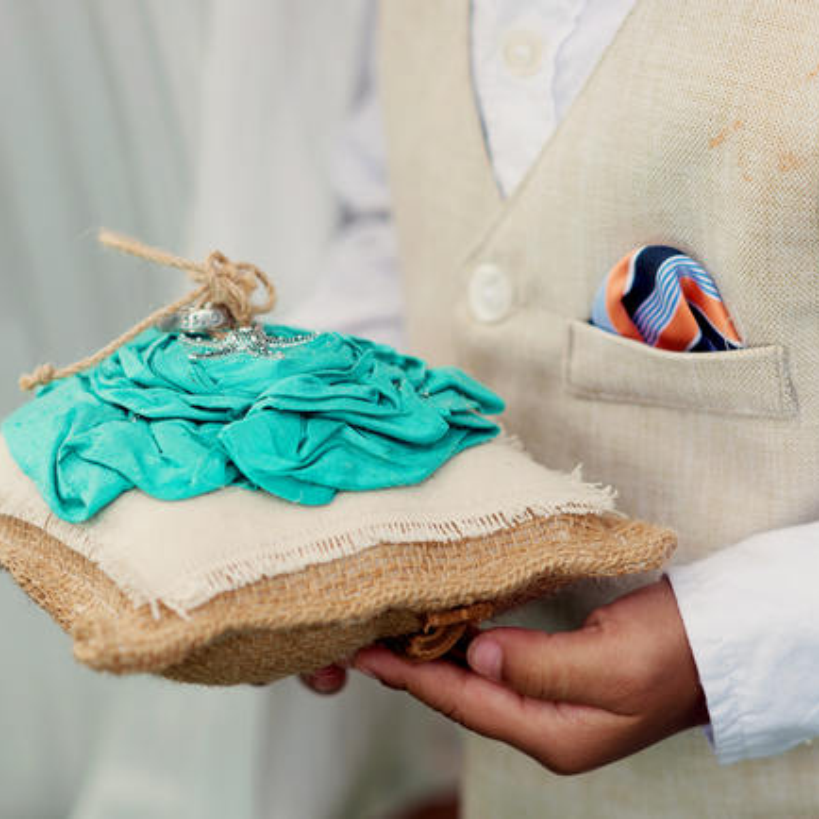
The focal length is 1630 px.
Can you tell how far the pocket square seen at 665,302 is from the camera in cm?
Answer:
roughly 53.8 centimetres
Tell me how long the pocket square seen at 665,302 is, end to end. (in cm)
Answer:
roughly 5.0 centimetres
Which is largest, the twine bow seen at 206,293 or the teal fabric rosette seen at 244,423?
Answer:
the teal fabric rosette
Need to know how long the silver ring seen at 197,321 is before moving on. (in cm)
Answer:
roughly 2.5 centimetres
